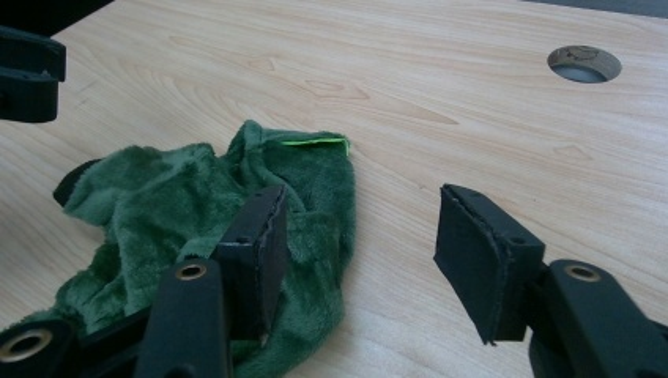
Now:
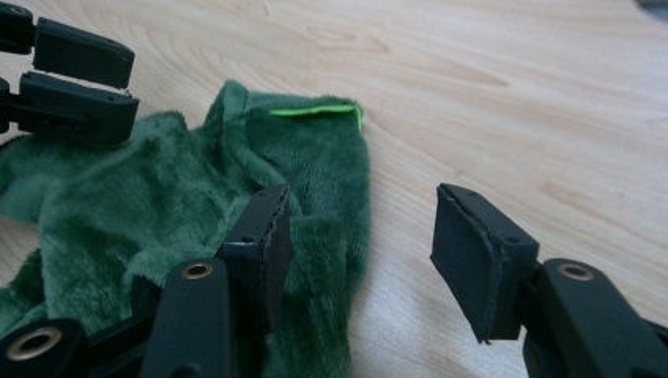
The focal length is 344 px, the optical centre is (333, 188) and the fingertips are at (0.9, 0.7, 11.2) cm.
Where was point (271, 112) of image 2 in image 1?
[282, 143]
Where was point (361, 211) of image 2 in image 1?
[349, 211]
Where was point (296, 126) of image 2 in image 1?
[301, 153]
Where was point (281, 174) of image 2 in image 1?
[291, 186]
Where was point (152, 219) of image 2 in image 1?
[194, 220]
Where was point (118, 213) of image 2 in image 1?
[170, 215]
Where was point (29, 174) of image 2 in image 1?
[103, 187]
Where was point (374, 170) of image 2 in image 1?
[358, 186]
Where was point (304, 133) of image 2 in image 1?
[307, 157]
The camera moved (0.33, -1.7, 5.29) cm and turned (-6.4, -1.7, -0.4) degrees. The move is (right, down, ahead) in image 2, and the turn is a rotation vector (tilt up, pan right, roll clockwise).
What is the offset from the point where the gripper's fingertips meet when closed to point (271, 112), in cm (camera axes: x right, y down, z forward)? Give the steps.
Same point in image 1: (282, 143)
Lens distortion: small
Corrected for the turn = (282, 143) rotated by (6.4, 1.7, 0.4) degrees = (292, 103)
Parallax in x = 292 − 271 = 21 px
Pixels from centre = 292 − 333 = -41 px
Depth = (focal length × move right − pixels from centre × move ahead) ÷ parallax = (344 × 0.33 − (-41) × 5.29) ÷ 21 = (113.52 − (-216.89)) ÷ 21 = 330.41 ÷ 21 = 15.7 cm
Right of the camera = (x − centre x) × depth ÷ focal length = (271 − 333) × 15.7 ÷ 344 = -2.8 cm
Down from the camera = (y − centre y) × depth ÷ focal length = (112 − 188) × 15.7 ÷ 344 = -3.5 cm
From the fingertips = (right, down, depth) − fingertips = (-2.8, -3.5, 15.7) − (0.9, 0.7, 11.2) = (-3.7, -4.2, 4.5) cm
Would the fingertips close on that exact spot? no
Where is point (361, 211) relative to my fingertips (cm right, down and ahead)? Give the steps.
Same point in image 1: (349, 211)
Lens distortion: small
Corrected for the turn = (349, 211) rotated by (6.4, 1.7, 0.4) degrees = (359, 173)
Parallax in y = 173 − 211 = -38 px
Pixels from centre = 173 − 188 = -15 px
Depth = (focal length × move down − pixels from centre × move ahead) ÷ parallax = (344 × (-1.7) − (-15) × 5.29) ÷ (-38) = (-584.8 − (-79.35)) ÷ (-38) = -505.45 ÷ (-38) = 13.3 cm
Right of the camera = (x − centre x) × depth ÷ focal length = (361 − 333) × 13.3 ÷ 344 = 1.1 cm
Down from the camera = (y − centre y) × depth ÷ focal length = (211 − 188) × 13.3 ÷ 344 = 0.9 cm
From the fingertips = (right, down, depth) − fingertips = (1.1, 0.9, 13.3) − (0.9, 0.7, 11.2) = (0.2, 0.2, 2.1) cm
Would the fingertips close on that exact spot? no
